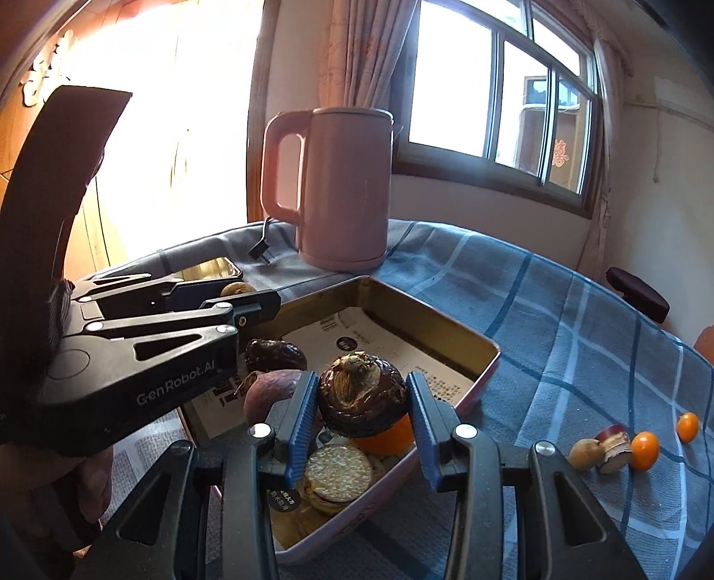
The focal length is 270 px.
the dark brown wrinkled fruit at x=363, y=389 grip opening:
3.6 cm
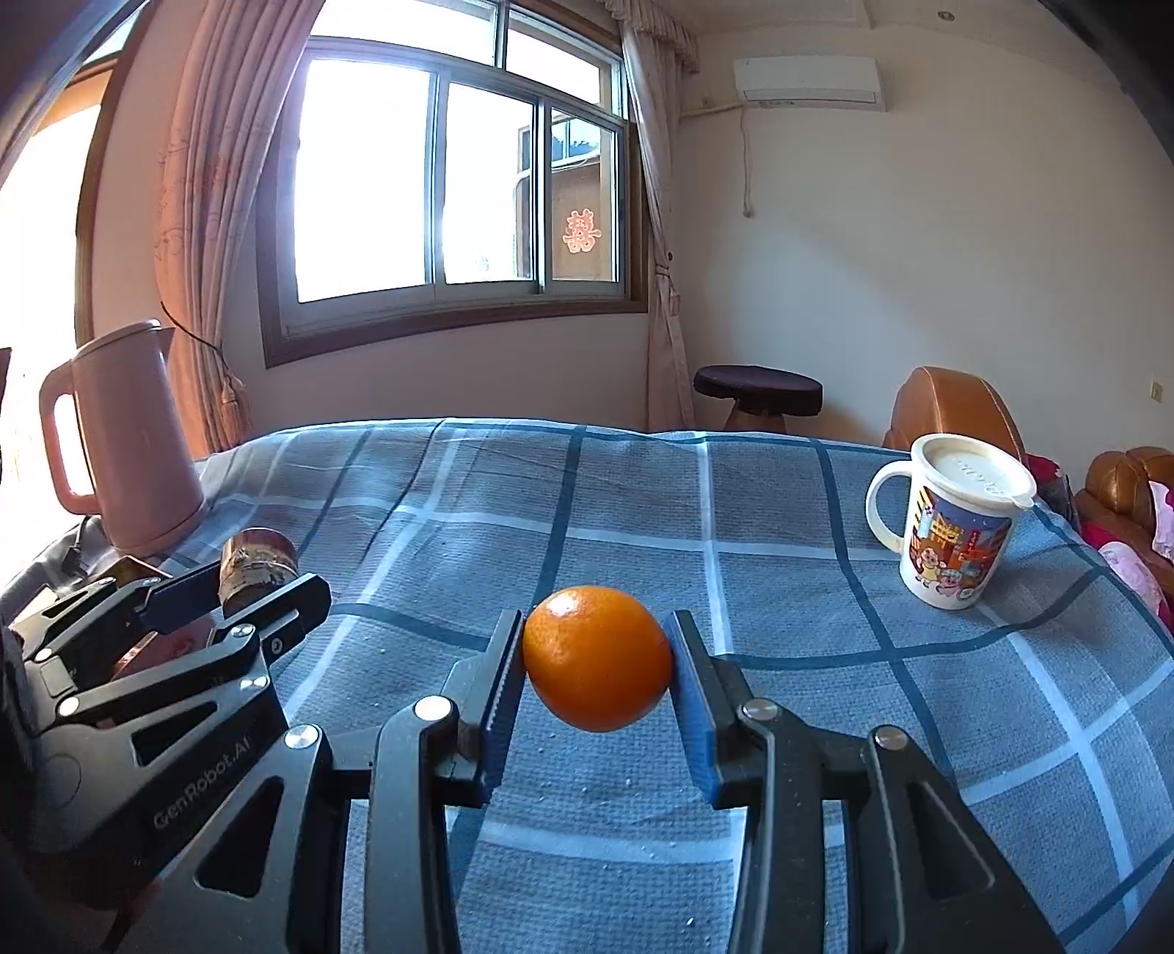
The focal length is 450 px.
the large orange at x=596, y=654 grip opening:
3.3 cm
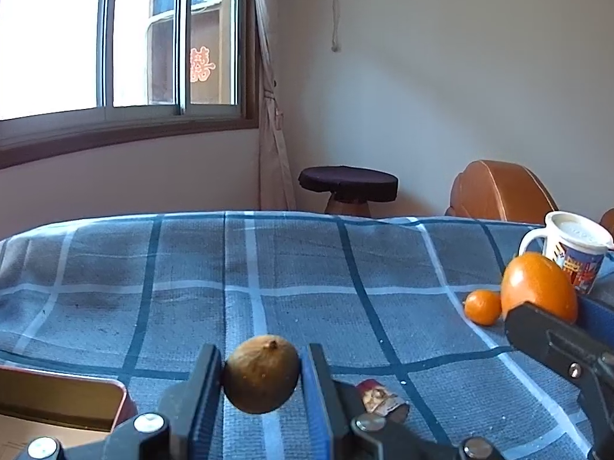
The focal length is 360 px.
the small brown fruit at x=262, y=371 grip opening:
2.8 cm
